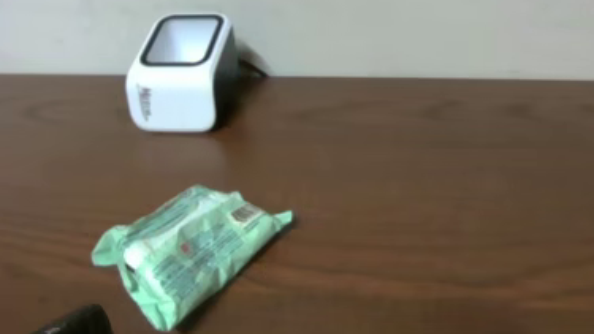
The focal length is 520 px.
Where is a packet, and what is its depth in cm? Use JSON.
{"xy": [179, 254], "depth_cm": 30.5}
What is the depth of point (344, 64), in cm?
61.2
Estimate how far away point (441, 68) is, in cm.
60.3
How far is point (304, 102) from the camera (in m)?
0.561
